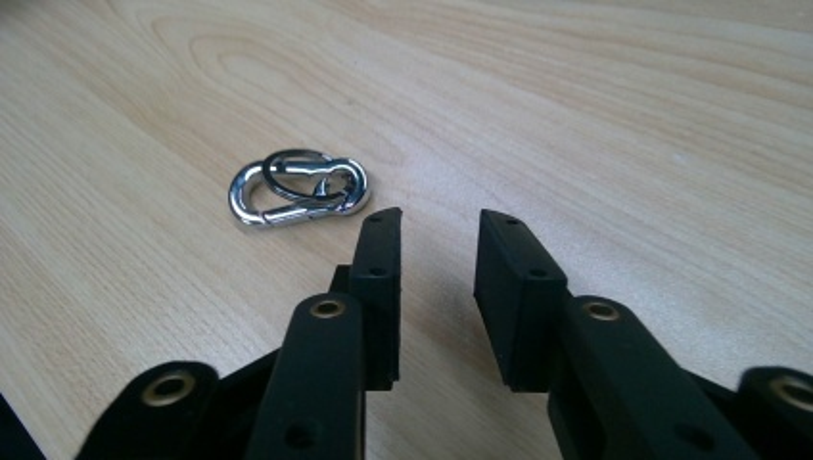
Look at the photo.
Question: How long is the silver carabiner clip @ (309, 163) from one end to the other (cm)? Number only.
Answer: 4.7

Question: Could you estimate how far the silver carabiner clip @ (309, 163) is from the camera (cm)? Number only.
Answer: 14.1

